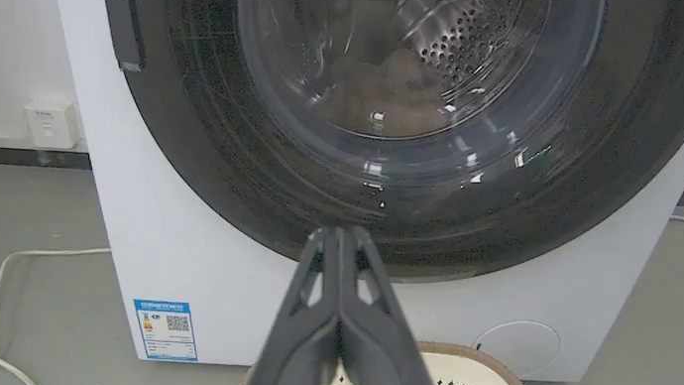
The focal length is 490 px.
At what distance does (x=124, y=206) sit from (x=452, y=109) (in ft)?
1.18

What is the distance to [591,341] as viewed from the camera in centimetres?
61.7

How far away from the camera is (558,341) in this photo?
618mm

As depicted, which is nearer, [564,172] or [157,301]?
[564,172]

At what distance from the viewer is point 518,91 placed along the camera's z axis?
0.48m

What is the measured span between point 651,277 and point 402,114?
71.8 centimetres

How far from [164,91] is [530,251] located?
381 mm

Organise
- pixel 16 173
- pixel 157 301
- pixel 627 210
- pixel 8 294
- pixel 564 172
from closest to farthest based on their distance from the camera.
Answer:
pixel 564 172 < pixel 627 210 < pixel 157 301 < pixel 8 294 < pixel 16 173

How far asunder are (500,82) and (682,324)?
0.64m

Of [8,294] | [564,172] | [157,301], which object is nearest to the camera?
[564,172]

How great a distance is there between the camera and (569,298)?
0.57 metres

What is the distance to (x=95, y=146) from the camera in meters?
0.48

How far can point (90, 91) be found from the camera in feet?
1.49

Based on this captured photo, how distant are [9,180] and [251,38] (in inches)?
36.70

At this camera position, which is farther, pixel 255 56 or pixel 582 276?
pixel 582 276

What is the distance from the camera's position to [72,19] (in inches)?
16.47

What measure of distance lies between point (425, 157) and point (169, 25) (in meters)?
0.28

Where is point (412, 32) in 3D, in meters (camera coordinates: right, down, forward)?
(0.067, -0.150, 0.462)

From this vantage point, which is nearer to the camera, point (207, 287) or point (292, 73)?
point (292, 73)

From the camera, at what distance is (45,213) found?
38.87 inches

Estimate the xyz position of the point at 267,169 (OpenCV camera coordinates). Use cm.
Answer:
(-7.2, -2.1, 46.8)

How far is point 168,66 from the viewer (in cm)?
41.4

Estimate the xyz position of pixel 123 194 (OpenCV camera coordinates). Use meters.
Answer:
(-0.230, 0.003, 0.512)
